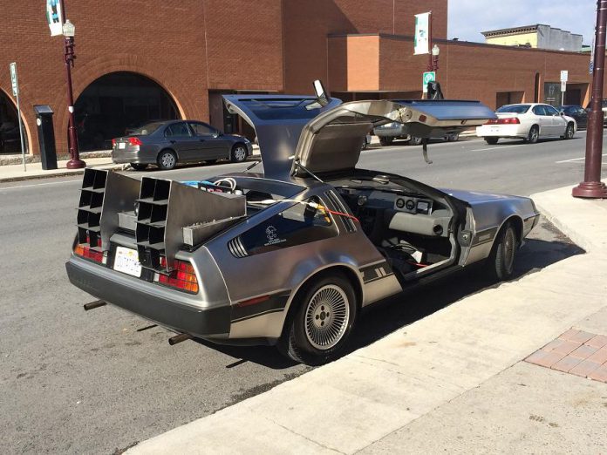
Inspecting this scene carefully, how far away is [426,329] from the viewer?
4535 millimetres

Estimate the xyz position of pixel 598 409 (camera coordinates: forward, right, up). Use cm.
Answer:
(331, 163, -101)

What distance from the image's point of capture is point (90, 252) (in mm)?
4512

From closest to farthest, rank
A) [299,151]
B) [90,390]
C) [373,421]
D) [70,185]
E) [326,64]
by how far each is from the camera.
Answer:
[373,421], [90,390], [299,151], [70,185], [326,64]

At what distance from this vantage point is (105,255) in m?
4.34

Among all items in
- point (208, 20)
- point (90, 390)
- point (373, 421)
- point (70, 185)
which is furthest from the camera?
point (208, 20)

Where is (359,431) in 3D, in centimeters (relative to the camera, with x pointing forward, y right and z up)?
(313, 29, -107)

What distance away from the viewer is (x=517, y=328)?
14.9ft

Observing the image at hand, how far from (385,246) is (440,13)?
3767 centimetres

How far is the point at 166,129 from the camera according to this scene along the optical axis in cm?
1809

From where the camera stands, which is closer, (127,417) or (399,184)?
(127,417)

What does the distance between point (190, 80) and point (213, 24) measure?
258 centimetres

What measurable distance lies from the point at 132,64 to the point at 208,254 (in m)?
21.0

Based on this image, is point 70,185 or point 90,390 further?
point 70,185

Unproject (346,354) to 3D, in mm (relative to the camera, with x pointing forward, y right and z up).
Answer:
(4449, 321, -944)

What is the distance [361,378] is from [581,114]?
3315 cm

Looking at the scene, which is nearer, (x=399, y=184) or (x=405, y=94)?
(x=399, y=184)

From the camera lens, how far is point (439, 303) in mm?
5531

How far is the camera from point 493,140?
2441 centimetres

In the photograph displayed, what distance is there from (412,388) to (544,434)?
0.80 m

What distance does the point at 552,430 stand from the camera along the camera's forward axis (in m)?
3.10

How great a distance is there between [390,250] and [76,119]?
20.1 metres

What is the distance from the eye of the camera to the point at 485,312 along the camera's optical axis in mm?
4867
